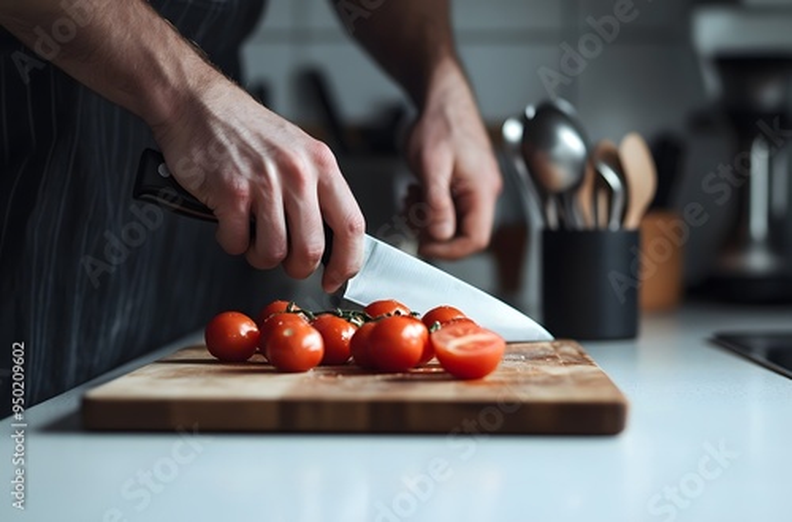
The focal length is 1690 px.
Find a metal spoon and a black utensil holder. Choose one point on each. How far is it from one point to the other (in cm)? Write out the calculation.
Metal spoon: pixel (555, 157), depth ≈ 158.8 cm
Black utensil holder: pixel (591, 283), depth ≈ 155.8 cm
Offset across the image ≈ 12.3 cm
Depth offset = 158.8 - 155.8 = 3.0 cm
Distance = √(offset across the image² + depth offset²) = √(12.3² + 3.0²) = 12.7 cm
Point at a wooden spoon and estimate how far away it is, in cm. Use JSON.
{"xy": [637, 177], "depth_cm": 171.0}
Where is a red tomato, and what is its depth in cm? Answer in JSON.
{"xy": [468, 350], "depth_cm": 120.3}
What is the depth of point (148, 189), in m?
1.256
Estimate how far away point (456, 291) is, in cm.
139.3
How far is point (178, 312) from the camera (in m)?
1.615
